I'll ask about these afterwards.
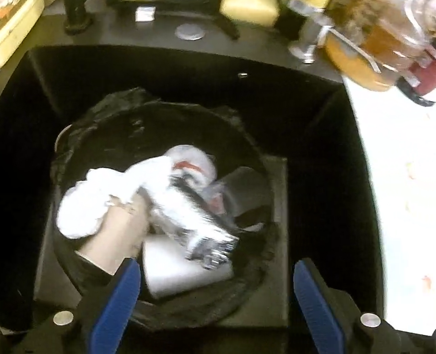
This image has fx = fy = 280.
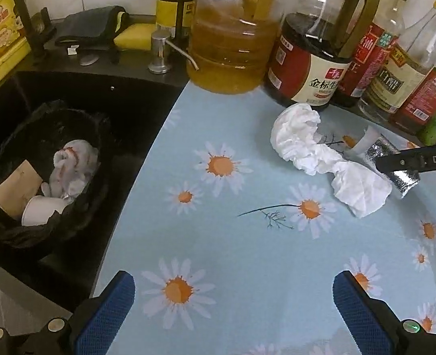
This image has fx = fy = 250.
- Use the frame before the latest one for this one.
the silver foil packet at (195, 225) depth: 25.7 centimetres
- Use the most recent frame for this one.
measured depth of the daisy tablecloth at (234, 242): 22.4 centimetres
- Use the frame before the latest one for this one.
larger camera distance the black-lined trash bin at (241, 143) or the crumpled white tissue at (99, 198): the black-lined trash bin
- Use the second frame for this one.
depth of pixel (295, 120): 25.8 centimetres
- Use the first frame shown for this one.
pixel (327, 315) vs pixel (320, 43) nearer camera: pixel (327, 315)
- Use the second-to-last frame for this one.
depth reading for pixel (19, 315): 26.7 centimetres
